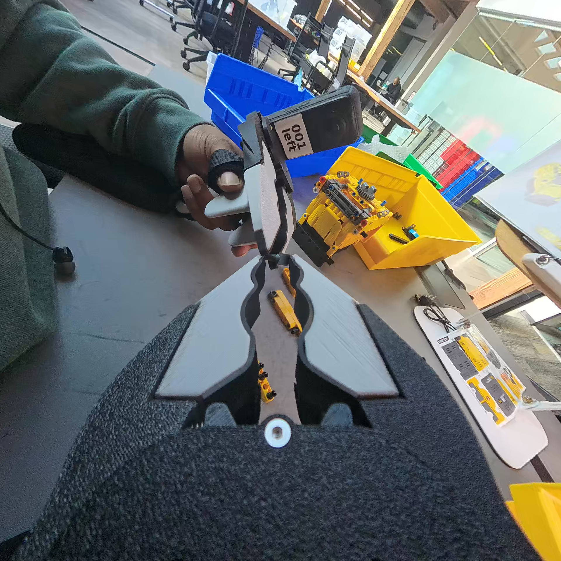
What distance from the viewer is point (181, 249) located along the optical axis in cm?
25.3

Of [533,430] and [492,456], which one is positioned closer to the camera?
[492,456]

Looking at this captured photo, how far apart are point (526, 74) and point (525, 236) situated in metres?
5.657

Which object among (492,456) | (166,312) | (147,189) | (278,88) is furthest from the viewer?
(278,88)

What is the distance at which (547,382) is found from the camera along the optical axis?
2.134 meters

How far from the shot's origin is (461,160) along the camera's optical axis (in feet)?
14.049

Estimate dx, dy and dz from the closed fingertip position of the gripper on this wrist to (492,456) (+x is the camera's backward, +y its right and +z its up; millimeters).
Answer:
(-131, 255, -226)

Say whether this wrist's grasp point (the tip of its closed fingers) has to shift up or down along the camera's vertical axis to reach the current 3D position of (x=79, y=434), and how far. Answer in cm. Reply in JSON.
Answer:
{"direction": "down", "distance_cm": 10.4}

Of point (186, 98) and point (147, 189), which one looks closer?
point (147, 189)

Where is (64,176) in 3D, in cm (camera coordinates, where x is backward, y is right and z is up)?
(-23.7, -21.8, 10.4)

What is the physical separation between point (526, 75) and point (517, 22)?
850mm

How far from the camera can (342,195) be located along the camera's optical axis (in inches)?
11.72

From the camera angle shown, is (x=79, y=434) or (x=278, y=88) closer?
(x=79, y=434)

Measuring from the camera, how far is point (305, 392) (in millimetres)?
77

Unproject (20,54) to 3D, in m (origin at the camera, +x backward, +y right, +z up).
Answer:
(-0.205, -0.226, 0.197)

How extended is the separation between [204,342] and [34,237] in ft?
0.616

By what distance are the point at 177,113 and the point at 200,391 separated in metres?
0.264

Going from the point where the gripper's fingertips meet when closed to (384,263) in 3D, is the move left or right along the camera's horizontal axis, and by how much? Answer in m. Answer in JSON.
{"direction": "right", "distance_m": 0.175}

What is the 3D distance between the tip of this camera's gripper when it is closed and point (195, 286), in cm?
11.9

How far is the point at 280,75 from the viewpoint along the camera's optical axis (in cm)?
397.9

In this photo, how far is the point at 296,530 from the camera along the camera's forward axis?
0.039m

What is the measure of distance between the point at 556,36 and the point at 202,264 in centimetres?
610.4

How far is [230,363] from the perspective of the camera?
0.071 meters

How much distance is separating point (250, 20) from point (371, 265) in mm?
2780

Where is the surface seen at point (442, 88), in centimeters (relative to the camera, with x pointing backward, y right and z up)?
(-453.4, 312.1, 370.6)

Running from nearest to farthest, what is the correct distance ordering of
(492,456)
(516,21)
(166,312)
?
(166,312), (492,456), (516,21)

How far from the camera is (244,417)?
182 mm
